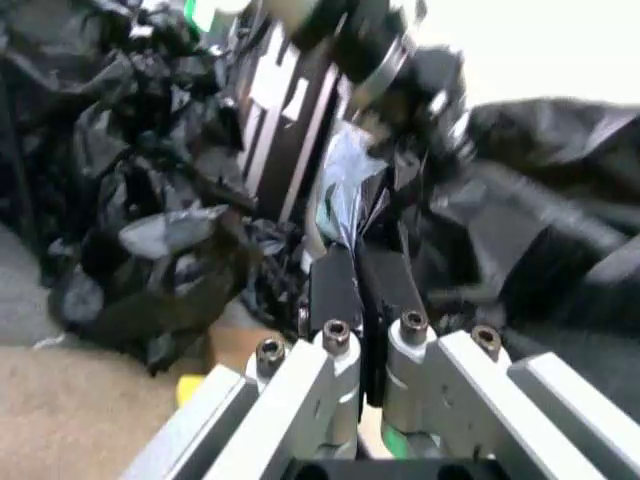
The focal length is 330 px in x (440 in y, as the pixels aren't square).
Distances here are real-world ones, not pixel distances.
spatial distance the point at (x=486, y=84) to the point at (x=538, y=48): 8.2 cm
foreground pick, the point at (x=378, y=73) vs the point at (x=486, y=84): The point at (x=378, y=73)
foreground pick, the point at (x=174, y=225) vs the point at (x=308, y=174): The point at (x=174, y=225)
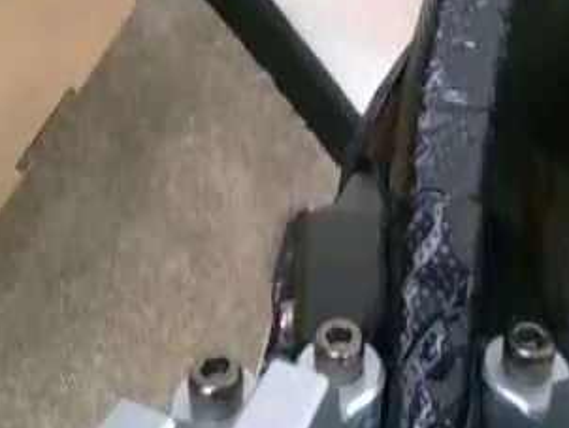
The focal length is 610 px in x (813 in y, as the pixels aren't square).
spatial distance the point at (x=230, y=61) to the point at (x=187, y=82): 4.3 cm
foreground pick, the point at (x=108, y=125) vs the point at (x=319, y=178): The point at (x=108, y=125)
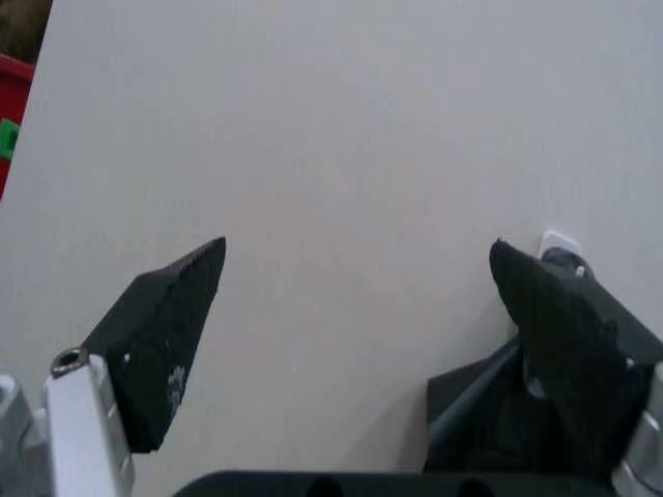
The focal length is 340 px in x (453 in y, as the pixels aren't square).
spatial distance the point at (x=234, y=424) to the point at (x=292, y=60): 31.2 cm
